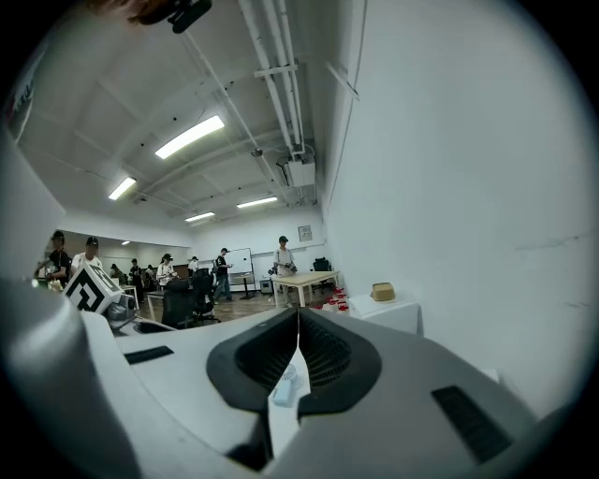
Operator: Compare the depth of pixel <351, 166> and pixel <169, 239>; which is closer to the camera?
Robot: pixel <351, 166>
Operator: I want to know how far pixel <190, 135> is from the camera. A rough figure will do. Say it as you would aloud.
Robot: one hundred thirty-seven centimetres
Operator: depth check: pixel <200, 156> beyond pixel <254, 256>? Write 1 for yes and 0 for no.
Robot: 0
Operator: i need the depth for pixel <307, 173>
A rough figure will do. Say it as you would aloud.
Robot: two hundred ninety-three centimetres
